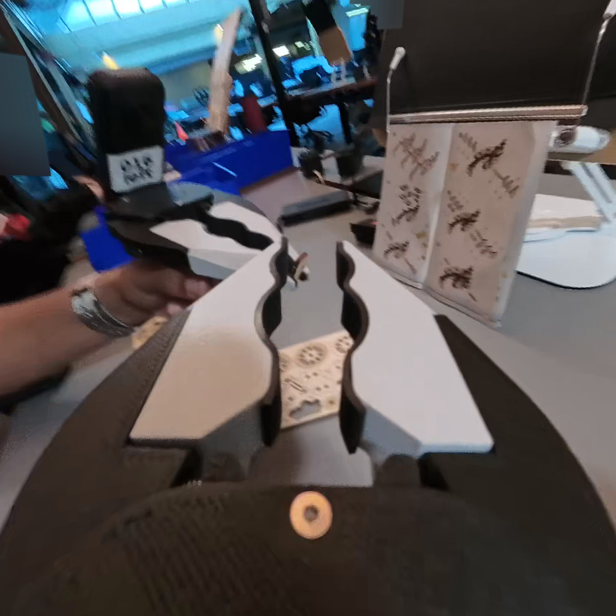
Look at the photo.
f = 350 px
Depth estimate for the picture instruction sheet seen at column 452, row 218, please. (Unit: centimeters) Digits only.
31.8
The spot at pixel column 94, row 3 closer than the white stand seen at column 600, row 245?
no
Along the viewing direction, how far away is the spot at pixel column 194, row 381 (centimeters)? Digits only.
7.7
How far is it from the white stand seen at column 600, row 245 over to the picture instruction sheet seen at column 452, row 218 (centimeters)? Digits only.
16.1
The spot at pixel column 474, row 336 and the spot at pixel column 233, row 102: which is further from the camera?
spot at pixel column 233, row 102
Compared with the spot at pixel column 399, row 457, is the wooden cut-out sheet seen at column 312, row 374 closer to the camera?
no
